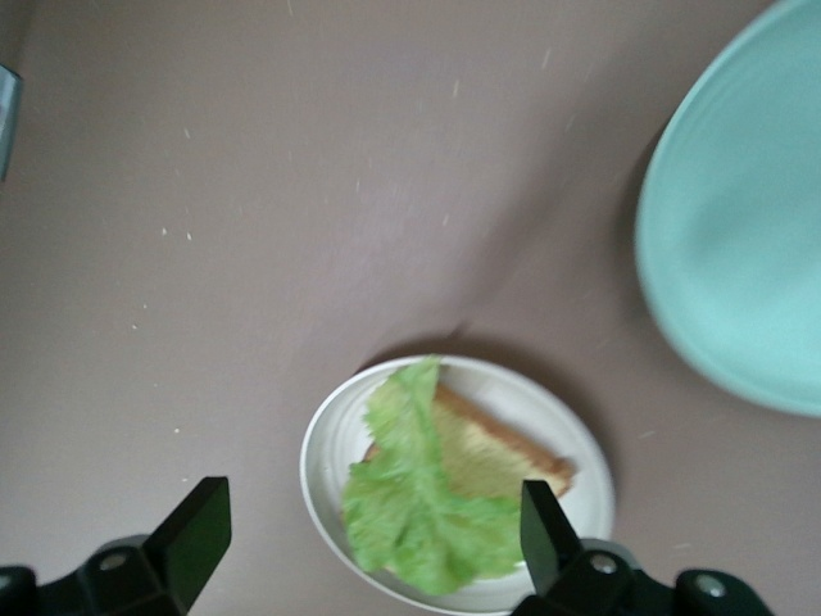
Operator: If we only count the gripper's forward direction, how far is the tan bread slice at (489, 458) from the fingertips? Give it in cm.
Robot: Approximately 13.4 centimeters.
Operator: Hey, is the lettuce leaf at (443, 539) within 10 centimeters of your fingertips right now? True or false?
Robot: False.
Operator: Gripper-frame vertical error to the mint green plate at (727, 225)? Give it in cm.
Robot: Up 9.2 centimeters.
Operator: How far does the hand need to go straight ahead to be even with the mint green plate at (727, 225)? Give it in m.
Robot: Approximately 0.087 meters.
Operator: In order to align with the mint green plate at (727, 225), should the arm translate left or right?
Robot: Right.
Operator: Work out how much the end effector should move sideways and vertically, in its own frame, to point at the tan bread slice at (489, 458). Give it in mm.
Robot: Right 58 millimeters, down 47 millimeters.
